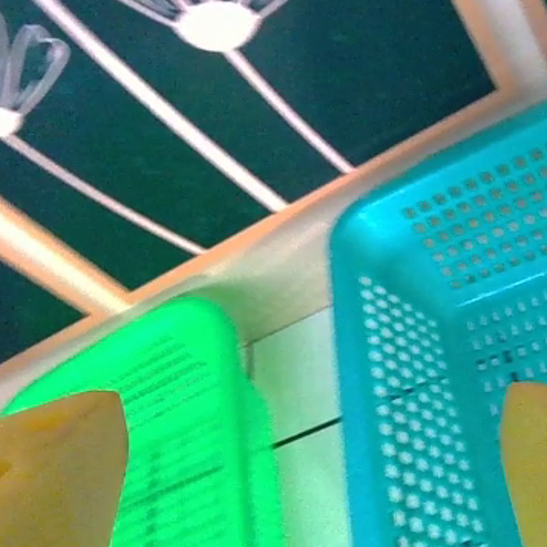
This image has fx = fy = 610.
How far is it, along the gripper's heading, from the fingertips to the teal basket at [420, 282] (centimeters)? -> Still 26.6 cm.
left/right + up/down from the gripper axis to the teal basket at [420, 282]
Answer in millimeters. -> Shift 79 mm right and 158 mm down.
